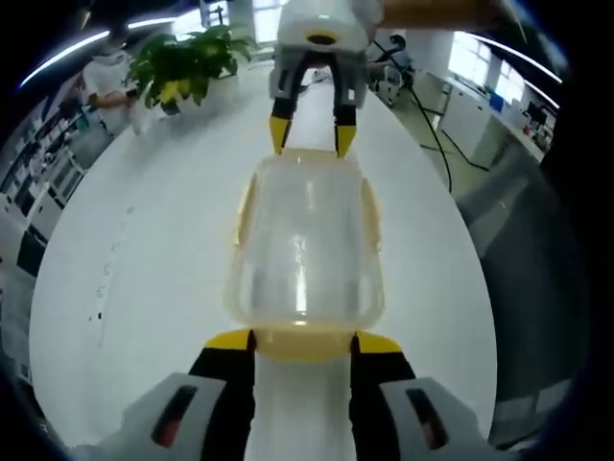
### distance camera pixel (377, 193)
It's roughly 11.3 in from the lens.

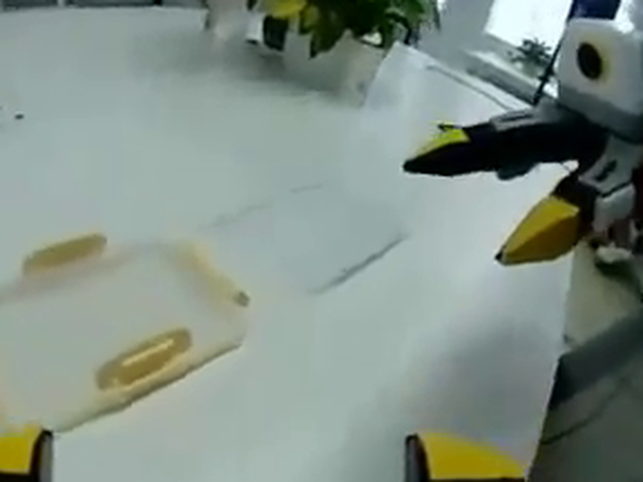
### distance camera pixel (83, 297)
It's roughly 10.9 in from the lens.

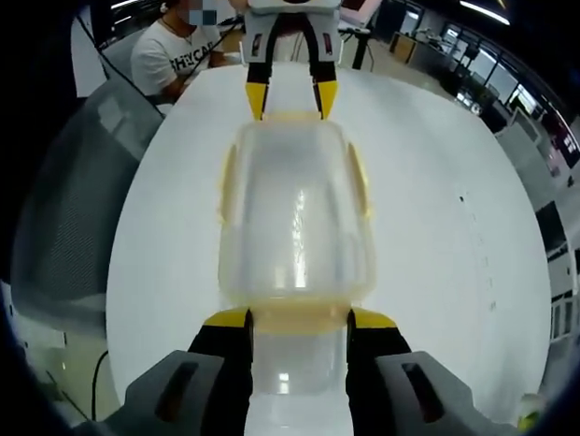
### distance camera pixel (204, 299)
It's roughly 7.4 in from the lens.

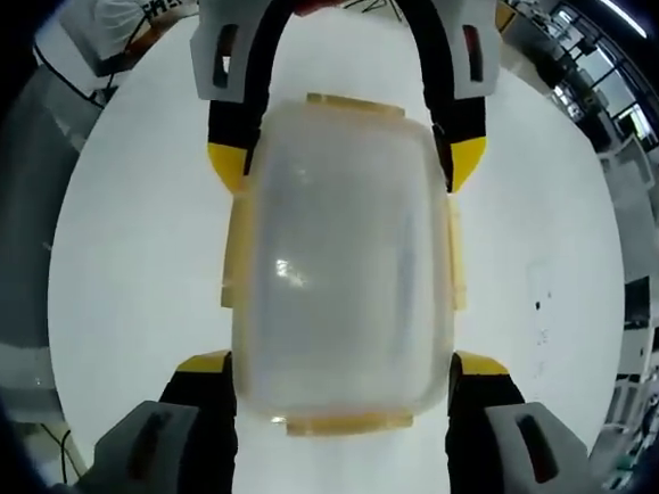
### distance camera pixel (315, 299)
It's roughly 5.7 in from the lens.

